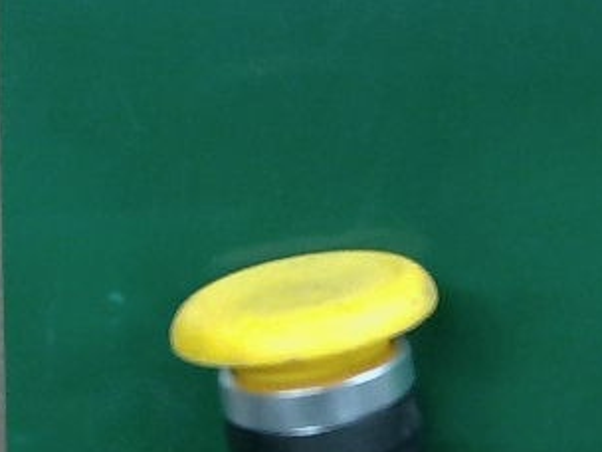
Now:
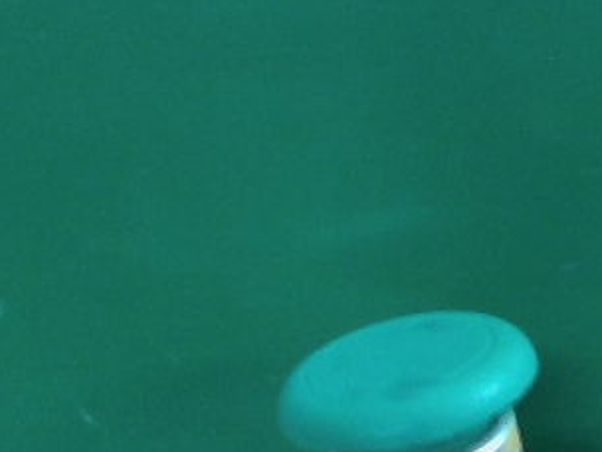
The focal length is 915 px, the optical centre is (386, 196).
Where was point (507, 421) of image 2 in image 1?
moved
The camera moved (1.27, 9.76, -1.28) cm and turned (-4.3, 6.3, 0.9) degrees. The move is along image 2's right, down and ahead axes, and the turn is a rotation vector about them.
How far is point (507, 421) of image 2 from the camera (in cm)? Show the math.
In image 1: it moved, so can't triangulate
Estimated depth ≈ 14.1 cm
